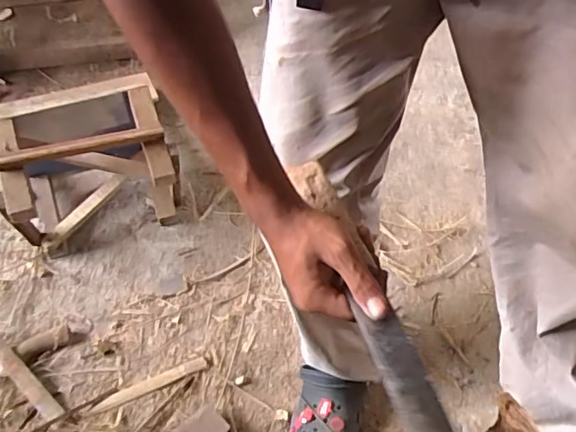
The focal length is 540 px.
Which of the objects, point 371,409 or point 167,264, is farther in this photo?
point 167,264

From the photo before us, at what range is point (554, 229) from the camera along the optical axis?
0.571 meters

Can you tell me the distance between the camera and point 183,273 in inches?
43.29

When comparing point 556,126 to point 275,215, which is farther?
point 556,126

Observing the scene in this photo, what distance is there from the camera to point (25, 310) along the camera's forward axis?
41.23 inches

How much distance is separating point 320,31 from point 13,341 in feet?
2.680

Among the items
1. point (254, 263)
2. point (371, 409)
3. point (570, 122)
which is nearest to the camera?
point (570, 122)

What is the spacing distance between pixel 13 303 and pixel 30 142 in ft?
1.043

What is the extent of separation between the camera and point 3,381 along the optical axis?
3.052 ft

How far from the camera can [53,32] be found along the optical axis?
1.735m

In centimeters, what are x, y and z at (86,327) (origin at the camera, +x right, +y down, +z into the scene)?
(-37.9, 20.9, 102.2)

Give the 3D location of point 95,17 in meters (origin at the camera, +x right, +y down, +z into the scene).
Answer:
(-0.631, -0.656, 1.768)

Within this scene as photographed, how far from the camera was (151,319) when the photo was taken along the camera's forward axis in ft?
3.366

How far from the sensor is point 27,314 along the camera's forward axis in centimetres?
104.2

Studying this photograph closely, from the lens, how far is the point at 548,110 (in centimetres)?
49.9

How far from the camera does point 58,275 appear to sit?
1.106 metres

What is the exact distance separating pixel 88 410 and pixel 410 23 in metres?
0.788

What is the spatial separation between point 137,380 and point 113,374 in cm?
4.7

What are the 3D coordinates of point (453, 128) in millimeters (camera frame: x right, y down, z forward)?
(439, -234, 1404)

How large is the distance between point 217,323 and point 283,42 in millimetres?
626

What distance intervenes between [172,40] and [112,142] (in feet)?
2.034

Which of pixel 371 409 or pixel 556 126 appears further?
pixel 371 409

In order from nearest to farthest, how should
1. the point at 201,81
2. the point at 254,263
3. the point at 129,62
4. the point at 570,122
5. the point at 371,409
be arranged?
the point at 201,81 < the point at 570,122 < the point at 371,409 < the point at 254,263 < the point at 129,62
